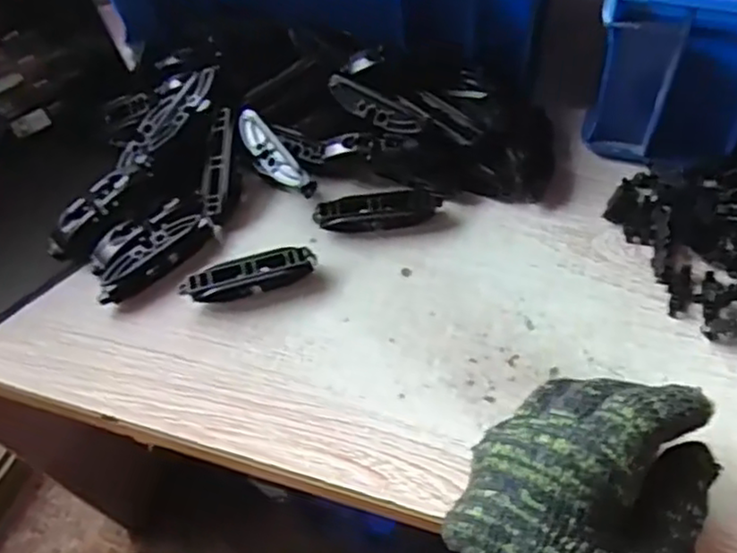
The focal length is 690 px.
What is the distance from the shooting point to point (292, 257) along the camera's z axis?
1.388 ft

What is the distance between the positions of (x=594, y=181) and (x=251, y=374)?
0.258 metres

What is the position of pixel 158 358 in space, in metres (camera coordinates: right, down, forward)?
(-0.126, 0.049, 0.418)

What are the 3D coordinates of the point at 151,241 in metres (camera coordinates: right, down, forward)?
(-0.138, -0.023, 0.443)

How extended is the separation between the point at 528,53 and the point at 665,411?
0.882 ft

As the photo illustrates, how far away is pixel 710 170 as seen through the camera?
0.437 m

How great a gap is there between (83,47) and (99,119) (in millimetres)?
53

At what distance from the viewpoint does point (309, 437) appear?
376 millimetres

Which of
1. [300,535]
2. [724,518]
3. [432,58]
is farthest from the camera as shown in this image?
[300,535]

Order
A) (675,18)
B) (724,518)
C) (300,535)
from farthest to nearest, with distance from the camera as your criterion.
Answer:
(300,535), (675,18), (724,518)

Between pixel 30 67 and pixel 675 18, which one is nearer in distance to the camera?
pixel 675 18

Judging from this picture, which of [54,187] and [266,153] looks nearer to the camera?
[266,153]

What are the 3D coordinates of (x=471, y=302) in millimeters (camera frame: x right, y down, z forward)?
(63, 16, 414)

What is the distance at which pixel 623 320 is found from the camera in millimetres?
398

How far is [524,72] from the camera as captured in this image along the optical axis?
1.519 feet

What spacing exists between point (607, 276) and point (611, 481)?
0.568 feet

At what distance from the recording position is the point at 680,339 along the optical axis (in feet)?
1.270

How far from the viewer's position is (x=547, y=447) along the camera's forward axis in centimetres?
28.4

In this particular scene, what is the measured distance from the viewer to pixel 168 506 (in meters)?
1.127

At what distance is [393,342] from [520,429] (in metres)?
0.113

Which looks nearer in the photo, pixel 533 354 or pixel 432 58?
pixel 533 354

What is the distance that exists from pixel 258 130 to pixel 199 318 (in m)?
0.132

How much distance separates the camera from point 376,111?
0.454m
